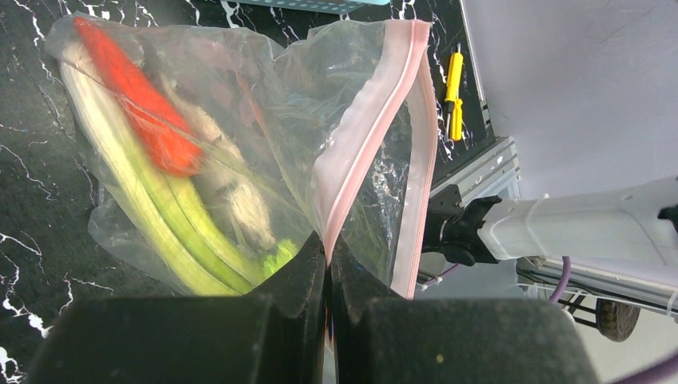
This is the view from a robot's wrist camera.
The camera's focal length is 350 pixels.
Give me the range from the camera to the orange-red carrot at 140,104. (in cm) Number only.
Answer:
29.4
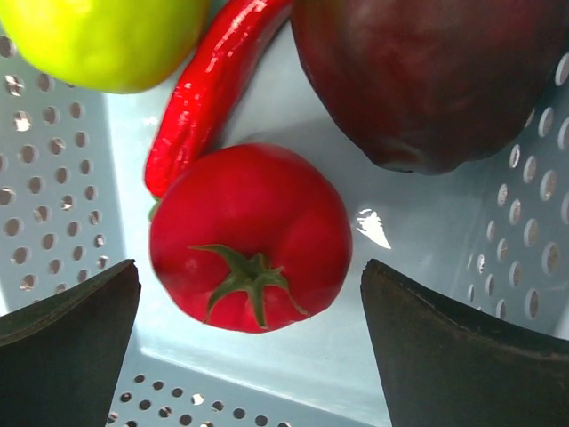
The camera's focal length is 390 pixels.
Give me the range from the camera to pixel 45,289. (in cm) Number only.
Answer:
18.5
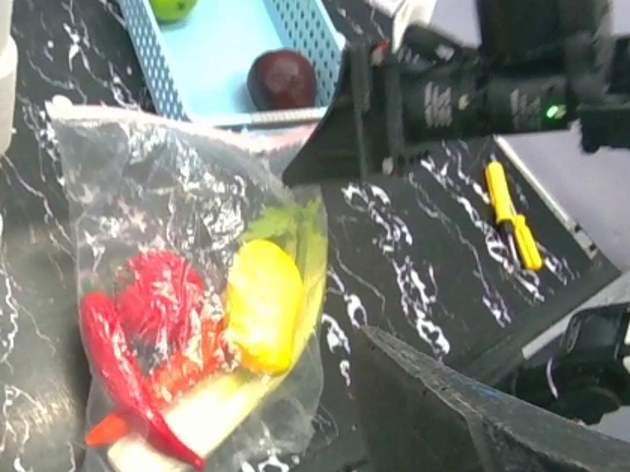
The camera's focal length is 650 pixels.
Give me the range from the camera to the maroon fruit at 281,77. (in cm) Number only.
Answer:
70.8
